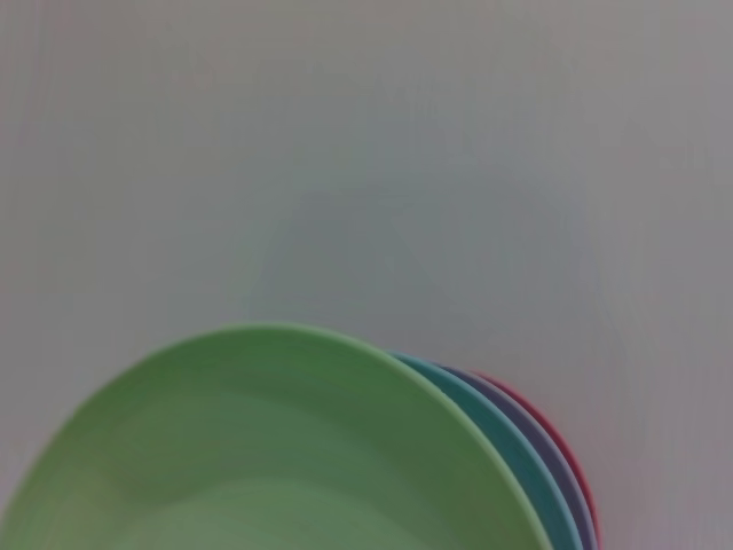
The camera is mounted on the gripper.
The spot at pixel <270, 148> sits 0.428 meters from the camera.
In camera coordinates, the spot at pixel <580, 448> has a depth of 0.385 meters.
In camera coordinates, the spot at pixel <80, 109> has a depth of 0.462 meters.
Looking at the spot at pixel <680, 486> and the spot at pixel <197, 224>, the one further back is the spot at pixel <197, 224>.
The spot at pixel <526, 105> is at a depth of 0.410 meters.
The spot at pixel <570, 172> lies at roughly 0.406 meters from the camera.
